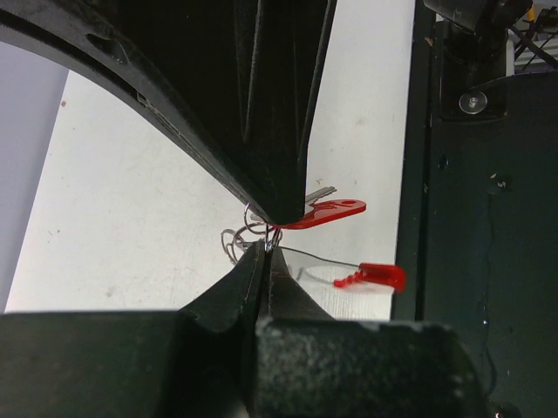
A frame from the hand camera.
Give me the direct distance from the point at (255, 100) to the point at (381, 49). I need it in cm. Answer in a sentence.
The distance is about 45.2 cm.
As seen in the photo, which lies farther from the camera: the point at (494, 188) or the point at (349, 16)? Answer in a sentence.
It's the point at (349, 16).
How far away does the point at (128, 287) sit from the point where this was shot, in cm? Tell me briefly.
About 54.9 cm from the camera.
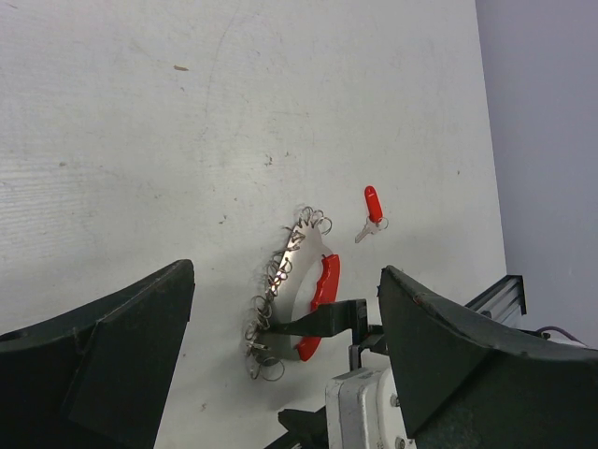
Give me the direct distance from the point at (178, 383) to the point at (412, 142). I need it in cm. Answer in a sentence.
The distance is about 45.3 cm.
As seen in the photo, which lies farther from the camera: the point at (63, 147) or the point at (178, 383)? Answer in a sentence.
It's the point at (178, 383).
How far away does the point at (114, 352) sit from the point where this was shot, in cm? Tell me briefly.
About 8.7 cm from the camera.
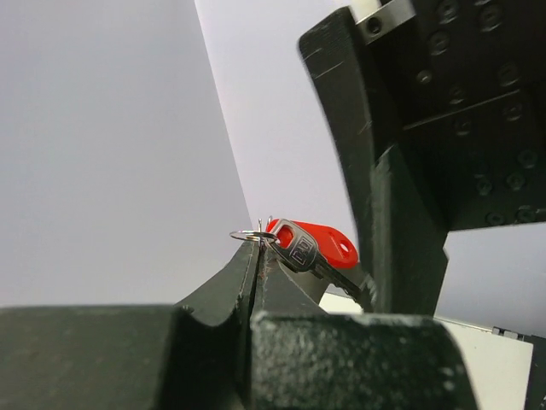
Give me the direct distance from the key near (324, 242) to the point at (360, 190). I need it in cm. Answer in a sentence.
The distance is about 3.2 cm.
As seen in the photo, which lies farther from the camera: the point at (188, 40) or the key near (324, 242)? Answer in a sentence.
It's the point at (188, 40).
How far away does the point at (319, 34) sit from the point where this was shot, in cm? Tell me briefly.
About 12.4 cm from the camera.
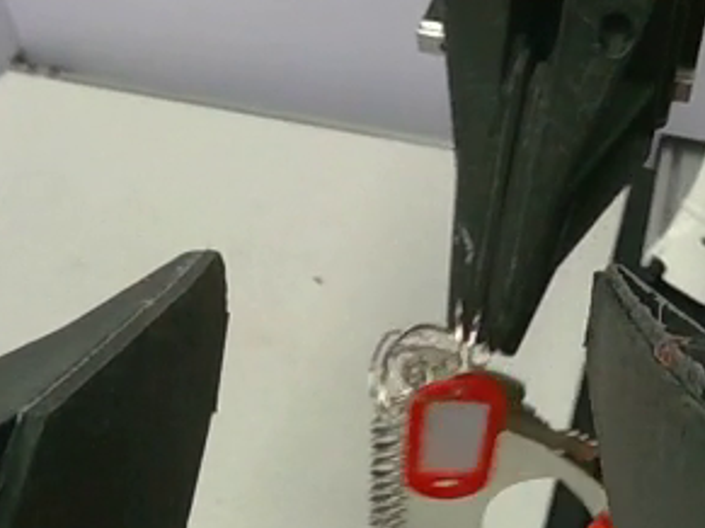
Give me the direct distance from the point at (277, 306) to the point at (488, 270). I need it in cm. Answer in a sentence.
The distance is about 60.2 cm.
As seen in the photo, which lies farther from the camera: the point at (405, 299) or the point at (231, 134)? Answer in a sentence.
It's the point at (231, 134).
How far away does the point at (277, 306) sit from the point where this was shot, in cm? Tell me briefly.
About 81.4 cm from the camera.
